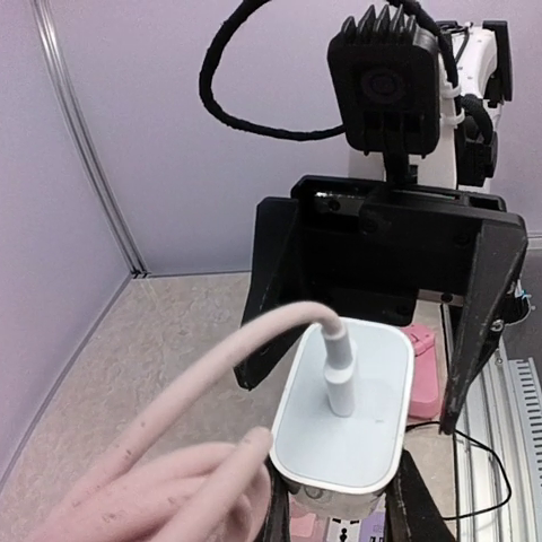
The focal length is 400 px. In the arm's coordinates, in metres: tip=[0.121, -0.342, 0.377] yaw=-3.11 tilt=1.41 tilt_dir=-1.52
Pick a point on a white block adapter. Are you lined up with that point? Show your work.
White block adapter: at (339, 428)
Spot straight below the gripper: (333, 468)
Gap right in the picture: about 0.005 m
Gap up in the picture: about -0.001 m
Picture right, in the arm's axes = (cos(yaw), sin(yaw)) = (cos(-3.11), sin(-3.11)) = (-1.000, -0.032)
Picture up, in the arm's axes = (-sin(yaw), cos(yaw)) = (0.032, -1.000)
Move = gap right * picture right + gap up * picture up = 0.005 * (-1.000, -0.032) + (-0.001) * (0.032, -1.000) = (-0.005, 0.001) m
New position = tip + move = (0.121, -0.342) + (-0.005, 0.001) = (0.116, -0.341) m
Distance to move = sqrt((-0.005)^2 + 0.001^2) = 0.005 m
Lined up (within 0.02 m)? 0.005 < 0.02, so yes
